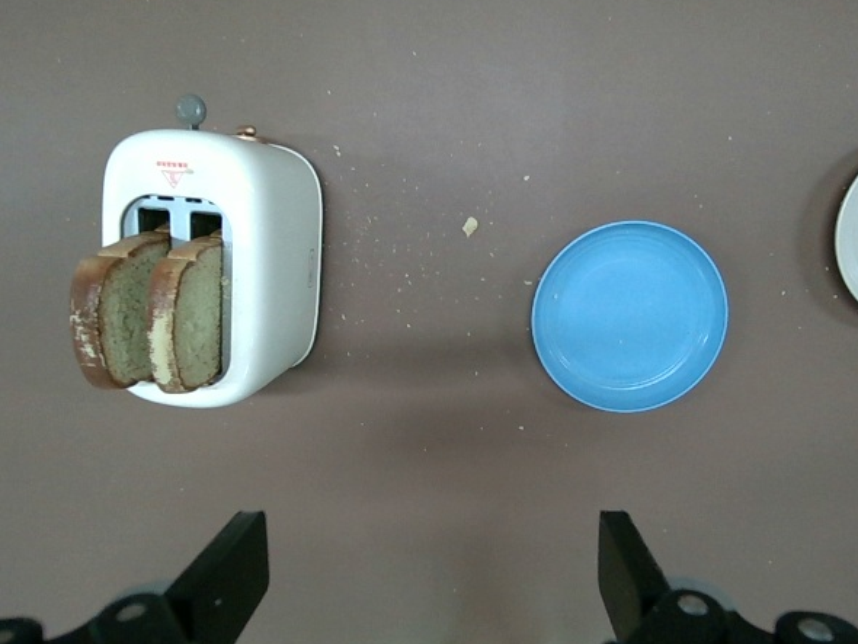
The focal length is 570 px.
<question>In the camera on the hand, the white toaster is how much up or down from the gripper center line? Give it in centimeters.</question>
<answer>13.2 up</answer>
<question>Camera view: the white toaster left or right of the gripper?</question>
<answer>left</answer>
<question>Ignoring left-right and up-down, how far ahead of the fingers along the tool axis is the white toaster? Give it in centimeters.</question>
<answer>27.6</answer>
